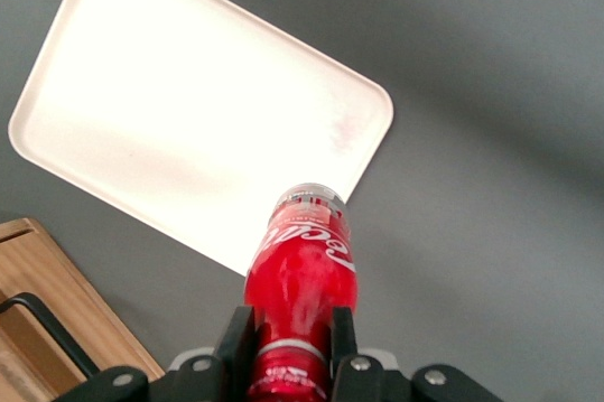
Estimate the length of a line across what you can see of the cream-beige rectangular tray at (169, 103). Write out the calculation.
Actual size ≈ 26.7 cm
Edge pixels: (138, 217), (250, 14)
Size in the image = √((250 − 138)² + (217 − 14)²) = 232 px
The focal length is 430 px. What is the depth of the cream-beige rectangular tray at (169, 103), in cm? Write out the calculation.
Depth = focal length × actual size ÷ size in the image = 430 × 26.7 ÷ 232 = 49.5 cm
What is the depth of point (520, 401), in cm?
54.0
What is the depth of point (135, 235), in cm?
51.5
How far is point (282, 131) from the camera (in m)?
0.49
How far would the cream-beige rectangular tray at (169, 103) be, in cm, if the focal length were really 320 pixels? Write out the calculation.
Depth = focal length × actual size ÷ size in the image = 320 × 26.7 ÷ 232 = 36.8 cm
